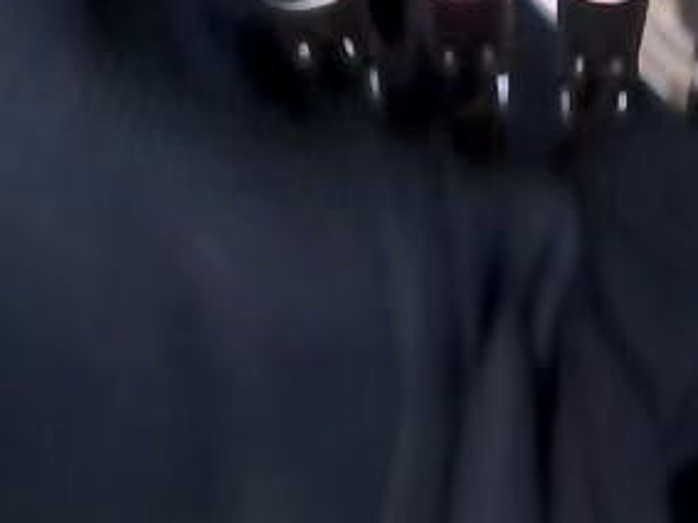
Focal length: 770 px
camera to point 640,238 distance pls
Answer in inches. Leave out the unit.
5.0
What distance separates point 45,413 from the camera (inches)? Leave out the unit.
5.3
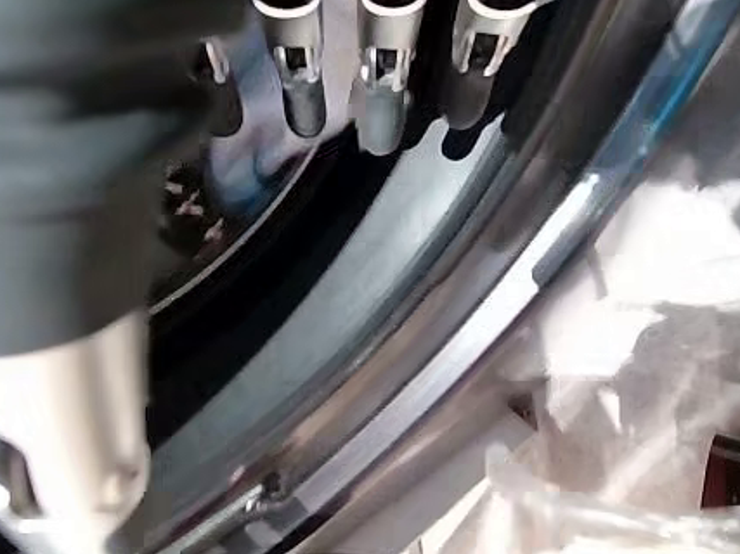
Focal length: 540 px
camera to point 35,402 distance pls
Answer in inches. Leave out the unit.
2.4
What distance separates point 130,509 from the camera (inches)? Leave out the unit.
3.1
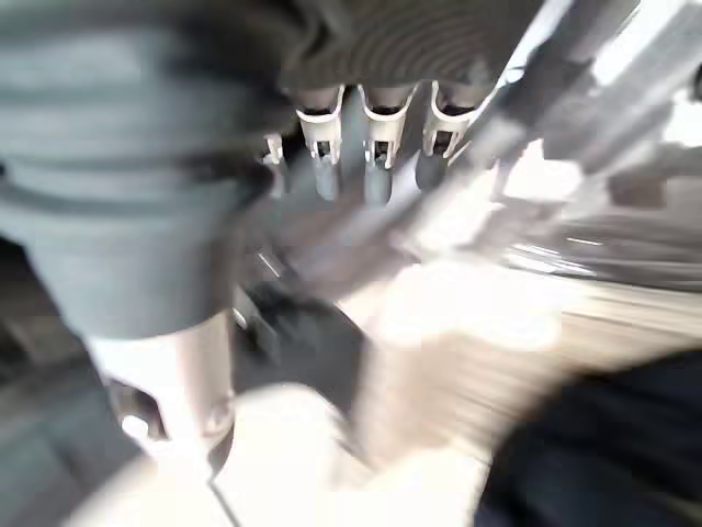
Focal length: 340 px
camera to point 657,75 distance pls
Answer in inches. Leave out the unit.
6.5
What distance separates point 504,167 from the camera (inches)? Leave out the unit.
8.7
